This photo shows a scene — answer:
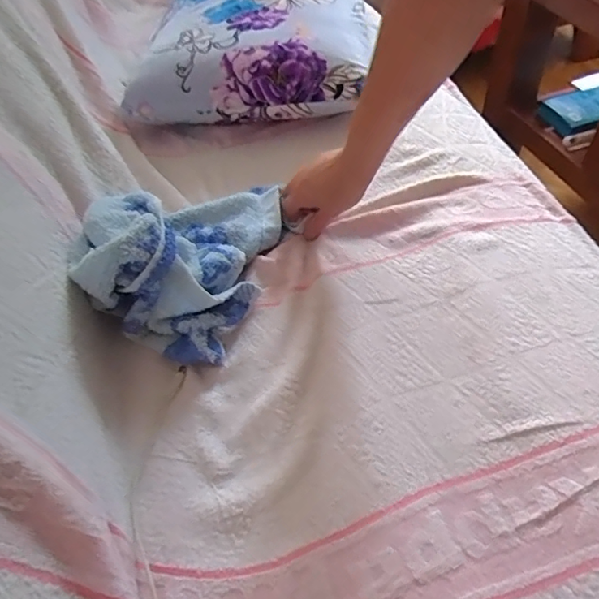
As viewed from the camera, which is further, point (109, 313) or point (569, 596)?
point (109, 313)

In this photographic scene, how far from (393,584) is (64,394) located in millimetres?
261

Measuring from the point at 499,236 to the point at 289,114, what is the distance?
0.327 meters

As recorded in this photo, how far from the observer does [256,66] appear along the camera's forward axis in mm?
654

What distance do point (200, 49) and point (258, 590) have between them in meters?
0.652

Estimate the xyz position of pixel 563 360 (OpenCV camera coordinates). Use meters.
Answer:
(0.228, 0.053, 0.433)

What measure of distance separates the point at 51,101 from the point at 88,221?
20.7cm

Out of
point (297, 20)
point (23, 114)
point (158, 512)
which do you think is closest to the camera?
point (158, 512)

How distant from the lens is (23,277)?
1.195 feet

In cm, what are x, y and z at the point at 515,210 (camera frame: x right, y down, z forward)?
(24.7, -10.2, 57.4)

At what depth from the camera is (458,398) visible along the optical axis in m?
0.428

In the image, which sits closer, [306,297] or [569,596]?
[569,596]

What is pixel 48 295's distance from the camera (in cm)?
38.2

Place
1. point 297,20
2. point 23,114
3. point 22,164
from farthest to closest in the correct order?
point 297,20 → point 23,114 → point 22,164

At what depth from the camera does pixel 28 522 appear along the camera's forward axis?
0.257 metres

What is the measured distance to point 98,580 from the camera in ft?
0.910

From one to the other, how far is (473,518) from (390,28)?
376 millimetres

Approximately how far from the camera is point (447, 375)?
17.44 inches

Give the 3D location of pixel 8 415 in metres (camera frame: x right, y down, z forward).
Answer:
(-0.162, 0.065, 0.279)

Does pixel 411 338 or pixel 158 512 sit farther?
pixel 411 338

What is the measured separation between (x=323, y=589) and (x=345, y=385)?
162 millimetres

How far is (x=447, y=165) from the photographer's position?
0.631 m

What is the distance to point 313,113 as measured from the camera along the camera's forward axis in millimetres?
683
